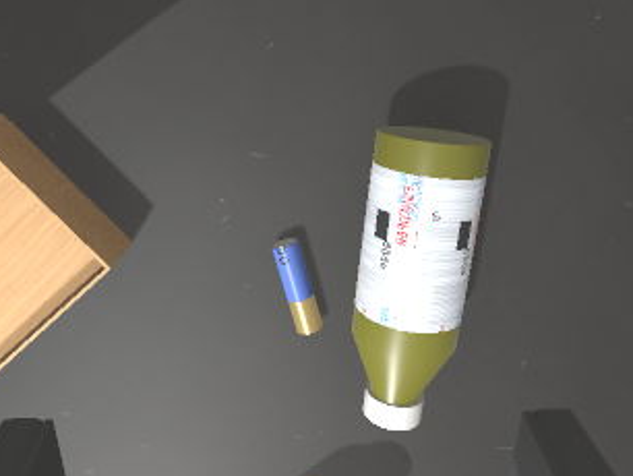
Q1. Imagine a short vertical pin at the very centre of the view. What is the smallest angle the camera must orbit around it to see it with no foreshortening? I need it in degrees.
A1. 72 deg

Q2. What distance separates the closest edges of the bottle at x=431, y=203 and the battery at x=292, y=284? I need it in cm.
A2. 2 cm

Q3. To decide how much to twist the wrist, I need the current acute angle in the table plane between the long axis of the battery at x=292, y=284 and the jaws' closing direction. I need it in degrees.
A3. 75 deg

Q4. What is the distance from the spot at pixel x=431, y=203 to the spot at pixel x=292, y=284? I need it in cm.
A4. 9 cm

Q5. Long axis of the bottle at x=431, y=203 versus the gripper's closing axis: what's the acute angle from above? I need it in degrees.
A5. 84 deg

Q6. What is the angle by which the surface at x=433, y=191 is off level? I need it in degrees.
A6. 5 deg

